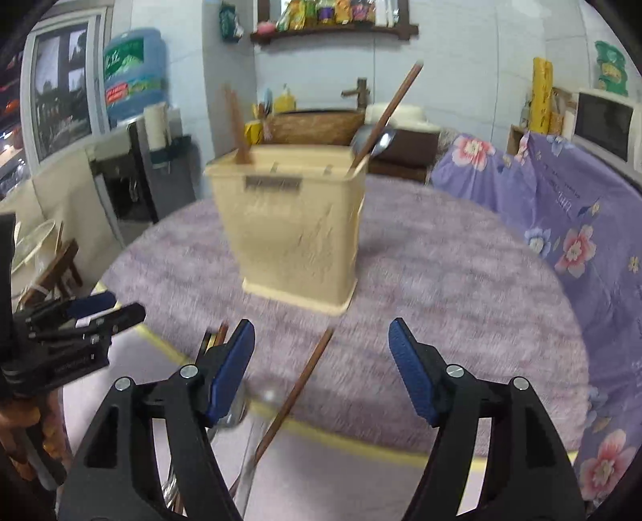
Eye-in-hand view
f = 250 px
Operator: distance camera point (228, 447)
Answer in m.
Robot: 0.149 m, roughly.
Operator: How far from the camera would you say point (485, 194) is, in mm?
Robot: 596 mm.
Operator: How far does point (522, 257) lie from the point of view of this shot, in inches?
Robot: Depth: 12.3 in.
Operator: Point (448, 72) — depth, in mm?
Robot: It's about 757 mm away.
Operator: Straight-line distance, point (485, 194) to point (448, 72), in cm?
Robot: Estimated: 66.8 cm.
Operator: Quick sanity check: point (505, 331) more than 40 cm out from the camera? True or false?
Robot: false
